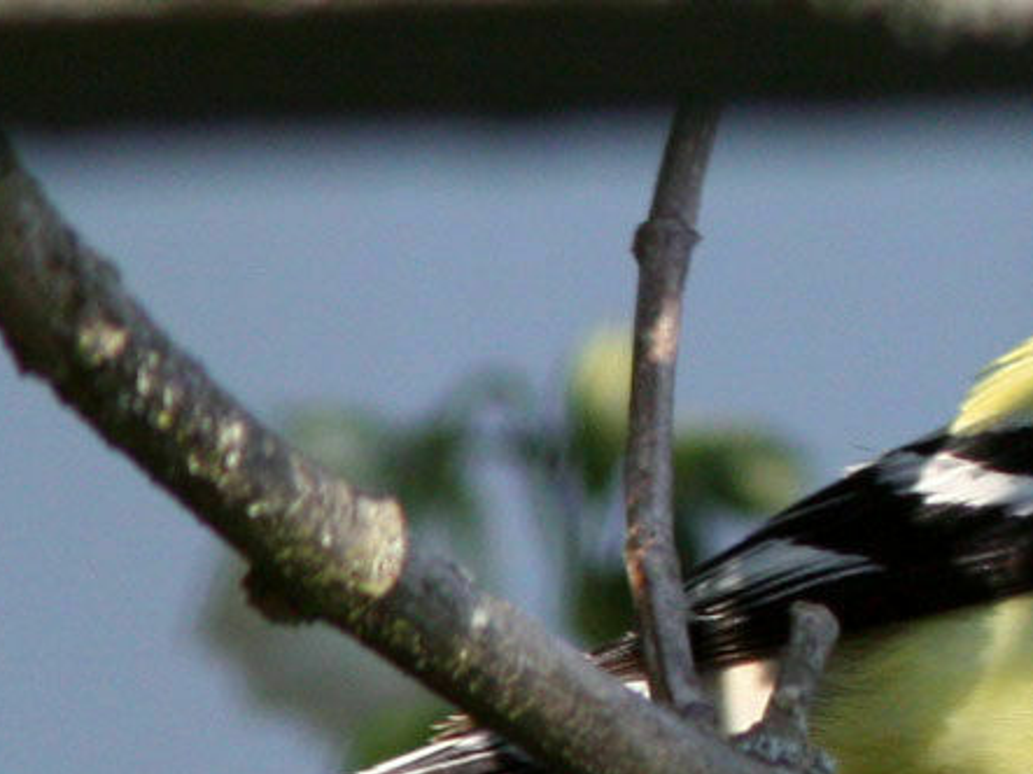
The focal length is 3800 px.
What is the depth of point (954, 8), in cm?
14.3
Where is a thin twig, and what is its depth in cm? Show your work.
Position in the image: (656, 411)
Endpoints: (656, 695), (679, 108)
Span in pixels = √((679 − 656)² + (695 − 108)²) = 587 px
Real span ≈ 3.6 cm
Depth = focal length × real span / span in pixels = 3800 × 3.6 / 587 = 23.3 cm
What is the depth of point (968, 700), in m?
0.285
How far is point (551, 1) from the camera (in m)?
0.140
